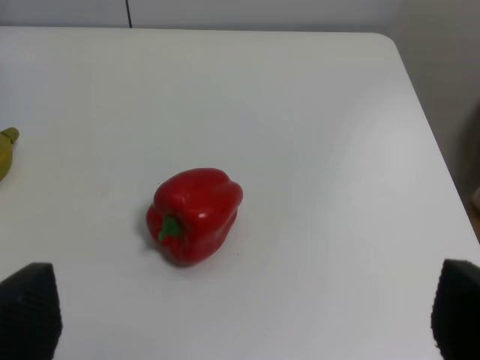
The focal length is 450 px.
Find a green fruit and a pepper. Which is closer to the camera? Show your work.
Green fruit: pixel (12, 135), depth ≈ 49.0 cm
Pepper: pixel (192, 211), depth ≈ 37.3 cm
Comparison: 37.3 < 49.0
Answer: pepper
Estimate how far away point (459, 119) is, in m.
0.838
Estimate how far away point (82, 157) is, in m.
0.511
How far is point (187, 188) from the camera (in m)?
0.391
